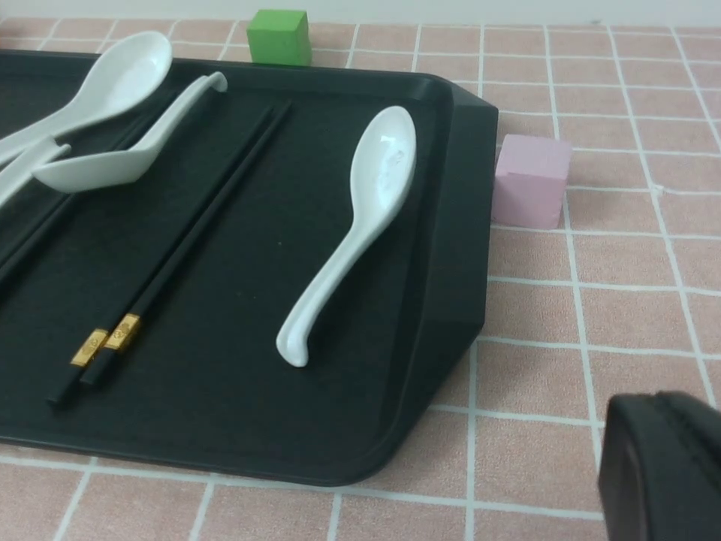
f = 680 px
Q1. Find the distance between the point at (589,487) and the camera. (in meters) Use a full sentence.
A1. The point at (589,487) appears at a camera distance of 0.261 meters.

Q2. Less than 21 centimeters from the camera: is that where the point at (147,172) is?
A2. No.

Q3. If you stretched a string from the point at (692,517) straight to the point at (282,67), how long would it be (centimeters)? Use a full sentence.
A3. The vector from the point at (692,517) to the point at (282,67) has a length of 45.3 centimeters.

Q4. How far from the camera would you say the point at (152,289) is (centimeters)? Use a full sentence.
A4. In camera coordinates, the point at (152,289) has a depth of 33.9 centimeters.

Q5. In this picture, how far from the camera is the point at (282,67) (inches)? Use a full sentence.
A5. The depth of the point at (282,67) is 19.1 inches.

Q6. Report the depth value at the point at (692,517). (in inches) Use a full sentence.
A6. The z-distance from the camera to the point at (692,517) is 3.1 inches.

